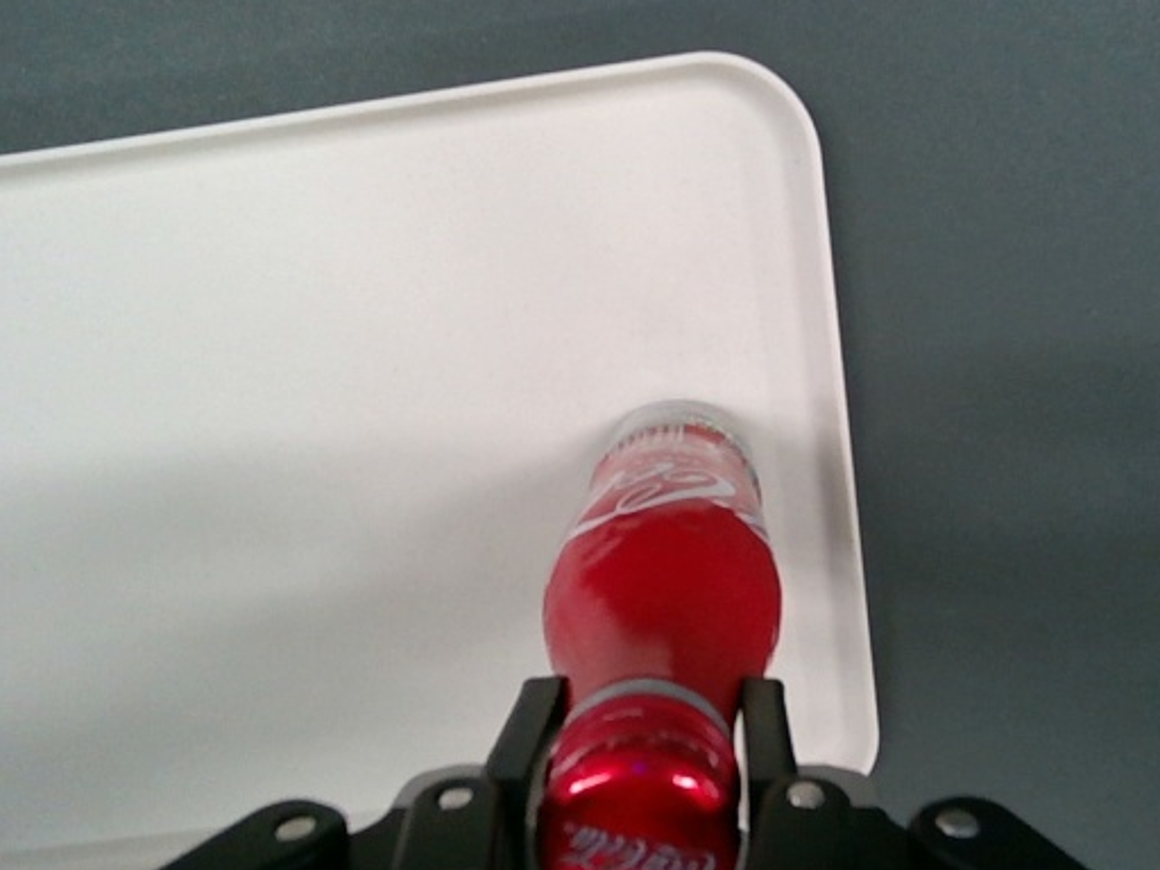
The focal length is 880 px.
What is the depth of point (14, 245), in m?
0.28
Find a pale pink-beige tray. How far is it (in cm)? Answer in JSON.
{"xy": [302, 402], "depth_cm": 29.2}
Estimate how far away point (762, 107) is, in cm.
27.1
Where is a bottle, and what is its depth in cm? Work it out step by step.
Location: (660, 583)
Endpoints: (557, 672), (761, 677)
Size in pixels = sqrt((761 - 557)^2 + (677 - 672)^2) = 204 px
True size: about 3.8 cm
Distance = focal length * true size / size in pixels = 880 * 3.8 / 204 = 16.4 cm
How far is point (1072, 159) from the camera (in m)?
0.28
